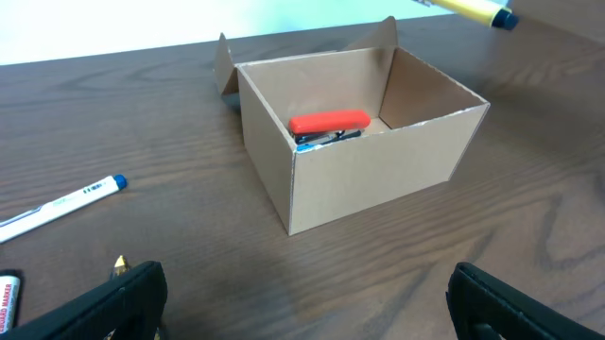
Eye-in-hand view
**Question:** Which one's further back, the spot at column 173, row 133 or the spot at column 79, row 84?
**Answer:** I think the spot at column 79, row 84.

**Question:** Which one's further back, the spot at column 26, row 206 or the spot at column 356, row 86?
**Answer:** I think the spot at column 356, row 86.

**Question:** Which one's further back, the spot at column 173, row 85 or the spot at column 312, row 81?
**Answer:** I think the spot at column 173, row 85.

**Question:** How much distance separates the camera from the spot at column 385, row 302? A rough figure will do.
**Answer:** The spot at column 385, row 302 sits about 235 millimeters away.

